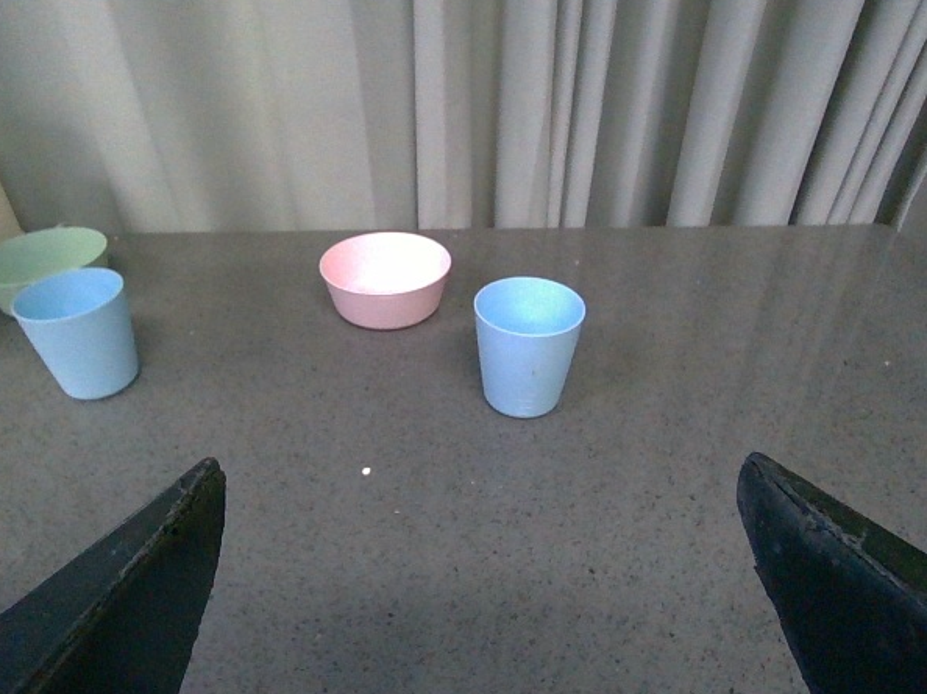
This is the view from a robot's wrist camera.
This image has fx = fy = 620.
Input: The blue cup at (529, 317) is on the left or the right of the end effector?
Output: right
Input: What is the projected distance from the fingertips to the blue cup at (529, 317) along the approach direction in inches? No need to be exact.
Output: around 14 inches
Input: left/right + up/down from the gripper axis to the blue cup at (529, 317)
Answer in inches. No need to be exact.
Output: right by 3 inches, down by 6 inches
